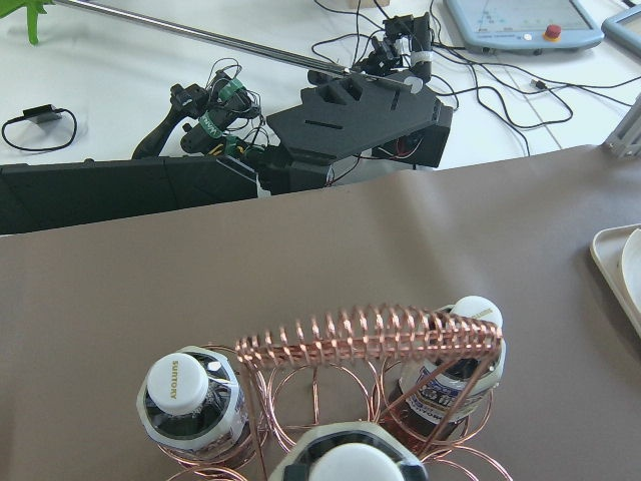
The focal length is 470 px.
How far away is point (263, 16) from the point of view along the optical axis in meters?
1.003

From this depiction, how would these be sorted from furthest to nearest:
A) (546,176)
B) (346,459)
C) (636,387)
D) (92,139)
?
(92,139)
(546,176)
(636,387)
(346,459)

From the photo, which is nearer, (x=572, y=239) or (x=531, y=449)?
(x=531, y=449)

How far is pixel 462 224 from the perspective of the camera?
1.910 ft

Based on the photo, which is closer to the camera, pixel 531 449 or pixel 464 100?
pixel 531 449

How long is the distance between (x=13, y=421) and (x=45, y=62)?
0.704 meters

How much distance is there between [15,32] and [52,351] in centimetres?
76.4

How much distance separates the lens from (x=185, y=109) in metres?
0.694

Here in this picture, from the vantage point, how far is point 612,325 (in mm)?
517

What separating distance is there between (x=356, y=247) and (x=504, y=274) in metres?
0.176

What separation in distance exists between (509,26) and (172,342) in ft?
3.044

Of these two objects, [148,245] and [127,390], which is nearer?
[127,390]

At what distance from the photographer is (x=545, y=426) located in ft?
1.487

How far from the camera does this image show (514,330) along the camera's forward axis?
0.508 m

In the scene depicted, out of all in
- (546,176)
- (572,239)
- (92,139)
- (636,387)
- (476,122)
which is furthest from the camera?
(476,122)

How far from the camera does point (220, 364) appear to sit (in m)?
0.287

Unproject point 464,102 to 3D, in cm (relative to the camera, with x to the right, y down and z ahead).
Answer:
(26.8, -26.3, 87.3)

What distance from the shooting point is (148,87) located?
84.3 cm

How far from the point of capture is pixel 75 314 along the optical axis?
0.488m

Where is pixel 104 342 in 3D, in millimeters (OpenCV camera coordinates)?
(-220, 101, 473)

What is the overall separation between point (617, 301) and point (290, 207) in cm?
39.8

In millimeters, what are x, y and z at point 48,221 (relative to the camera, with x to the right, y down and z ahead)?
(-349, -27, 596)

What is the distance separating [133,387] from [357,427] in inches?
13.32
